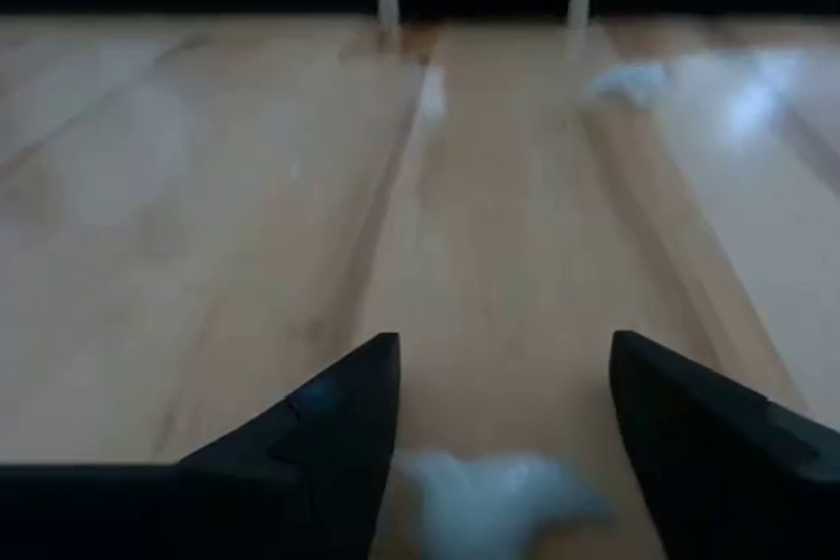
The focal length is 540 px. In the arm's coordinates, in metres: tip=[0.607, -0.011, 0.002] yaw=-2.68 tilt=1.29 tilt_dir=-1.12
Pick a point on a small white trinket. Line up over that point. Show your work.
Small white trinket: pixel (496, 497)
Spot straight below the gripper: (505, 362)
Offset right in the picture ~ -0.004 m
Offset up in the picture ~ -0.028 m
Picture right, in the arm's axes = (cos(yaw), sin(yaw)) = (cos(-2.68), sin(-2.68)) = (-0.895, -0.445)
Picture up, in the arm's axes = (-sin(yaw), cos(yaw)) = (0.445, -0.895)
Move = offset right * picture right + offset up * picture up = -0.004 * (-0.895, -0.445) + (-0.028) * (0.445, -0.895) = (-0.009, 0.027) m
Target = tip + move = (0.607, -0.011) + (-0.009, 0.027) = (0.598, 0.016) m
Distance to move = sqrt((-0.009)**2 + 0.027**2) = 0.028 m
Already lined up (within 0.02 m)? 0.028 >= 0.02, so no
